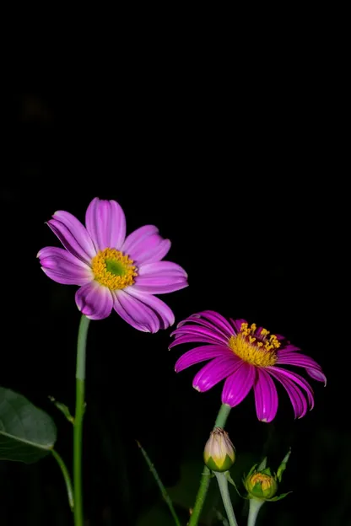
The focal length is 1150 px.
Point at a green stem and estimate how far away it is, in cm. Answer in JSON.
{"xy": [66, 478], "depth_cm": 43.4}
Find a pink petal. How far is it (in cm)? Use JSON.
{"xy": [159, 284], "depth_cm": 47.6}
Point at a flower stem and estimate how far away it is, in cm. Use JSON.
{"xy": [78, 420], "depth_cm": 42.5}
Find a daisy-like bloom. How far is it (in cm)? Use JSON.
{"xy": [245, 362], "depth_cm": 45.1}
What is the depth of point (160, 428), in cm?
63.2
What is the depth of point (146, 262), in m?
0.488
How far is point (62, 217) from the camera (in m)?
0.466
